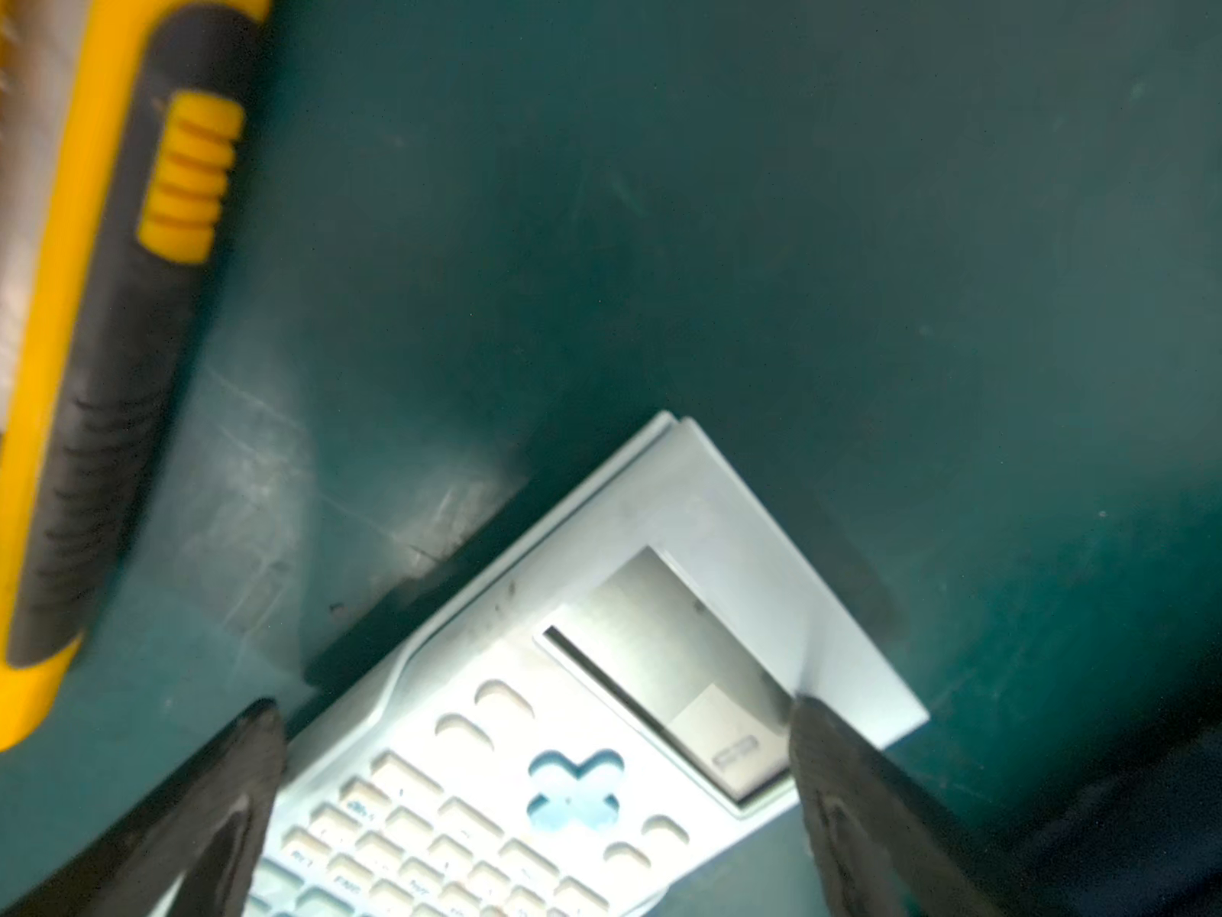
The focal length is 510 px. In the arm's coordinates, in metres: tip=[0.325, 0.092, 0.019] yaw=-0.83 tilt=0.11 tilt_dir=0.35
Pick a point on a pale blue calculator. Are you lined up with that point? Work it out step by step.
Pale blue calculator: at (509, 802)
Going straight down, the gripper lands at: (533, 737)
Gap right in the picture ~ -0.005 m
Gap up in the picture ~ -0.016 m
Picture right, in the arm's axes = (cos(yaw), sin(yaw)) = (cos(-0.83), sin(-0.83)) = (0.675, -0.738)
Picture up, in the arm's axes = (-sin(yaw), cos(yaw)) = (0.738, 0.675)
Move = gap right * picture right + gap up * picture up = -0.005 * (0.675, -0.738) + (-0.016) * (0.738, 0.675) = (-0.015, -0.007) m
Target = tip + move = (0.325, 0.092) + (-0.015, -0.007) = (0.310, 0.085) m
Length of the move = sqrt((-0.015)**2 + (-0.007)**2) = 0.017 m
Lined up (within 0.02 m)? 0.017 < 0.02, so yes
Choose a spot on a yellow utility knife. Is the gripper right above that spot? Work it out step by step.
Yellow utility knife: at (10, 356)
Going straight down, the gripper lands at: (533, 737)
Gap right in the picture ~ -0.074 m
Gap up in the picture ~ 0.066 m
Picture right, in the arm's axes = (cos(yaw), sin(yaw)) = (cos(-0.83), sin(-0.83)) = (0.675, -0.738)
Picture up, in the arm's axes = (-sin(yaw), cos(yaw)) = (0.738, 0.675)
Move = gap right * picture right + gap up * picture up = -0.074 * (0.675, -0.738) + 0.066 * (0.738, 0.675) = (-0.001, 0.099) m
Target = tip + move = (0.325, 0.092) + (-0.001, 0.099) = (0.324, 0.191) m
Length of the move = sqrt((-0.001)**2 + 0.099**2) = 0.099 m
Lined up (within 0.02 m)? 0.099 >= 0.02, so no
